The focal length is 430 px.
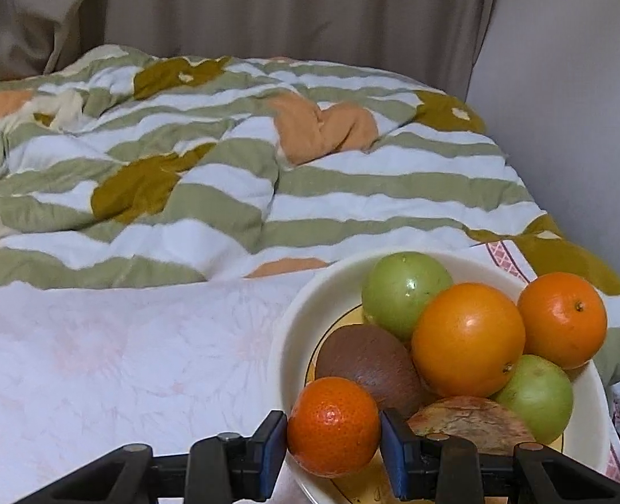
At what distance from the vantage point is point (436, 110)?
94.0 centimetres

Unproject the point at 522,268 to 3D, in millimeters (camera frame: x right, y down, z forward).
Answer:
(178, 9, 328)

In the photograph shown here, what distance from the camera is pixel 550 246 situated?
0.50 m

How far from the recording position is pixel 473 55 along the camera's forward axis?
114.0 cm

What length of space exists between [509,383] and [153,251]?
42.5 cm

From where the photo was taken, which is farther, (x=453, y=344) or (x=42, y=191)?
(x=42, y=191)

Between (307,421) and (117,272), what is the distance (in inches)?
16.19

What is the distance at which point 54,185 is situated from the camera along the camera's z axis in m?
0.62

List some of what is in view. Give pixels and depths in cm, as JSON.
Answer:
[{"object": "bowl", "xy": [591, 412], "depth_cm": 20.4}, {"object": "small mandarin", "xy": [334, 426], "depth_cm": 13.2}]

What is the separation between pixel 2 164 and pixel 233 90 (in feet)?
1.69

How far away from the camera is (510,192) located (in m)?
0.73

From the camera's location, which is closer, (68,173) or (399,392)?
(399,392)

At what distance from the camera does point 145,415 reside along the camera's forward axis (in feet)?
0.68

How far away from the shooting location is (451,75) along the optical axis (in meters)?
1.22

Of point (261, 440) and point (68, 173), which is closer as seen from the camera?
point (261, 440)

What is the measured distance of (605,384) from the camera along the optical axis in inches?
16.96

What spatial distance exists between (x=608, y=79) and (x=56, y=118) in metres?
1.15

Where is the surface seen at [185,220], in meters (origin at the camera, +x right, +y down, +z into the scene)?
(-0.156, -0.042, 0.525)
